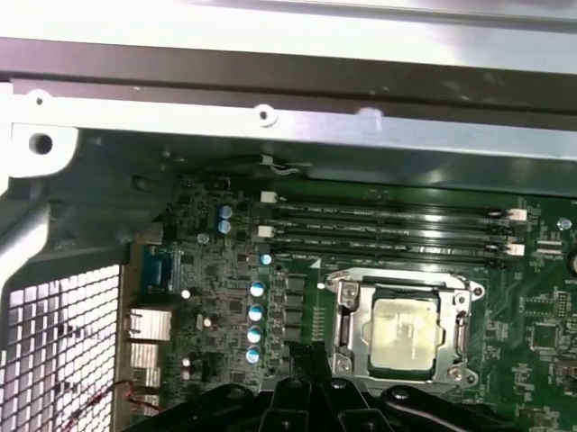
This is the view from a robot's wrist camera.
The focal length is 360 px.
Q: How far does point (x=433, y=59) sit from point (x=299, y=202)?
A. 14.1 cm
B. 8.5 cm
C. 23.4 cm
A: A
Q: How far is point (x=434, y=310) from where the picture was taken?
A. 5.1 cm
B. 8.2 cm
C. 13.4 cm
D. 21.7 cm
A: D
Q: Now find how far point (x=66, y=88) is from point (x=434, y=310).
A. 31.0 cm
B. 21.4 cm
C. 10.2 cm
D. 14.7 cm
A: B
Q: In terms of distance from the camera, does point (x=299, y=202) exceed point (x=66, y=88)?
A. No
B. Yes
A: B
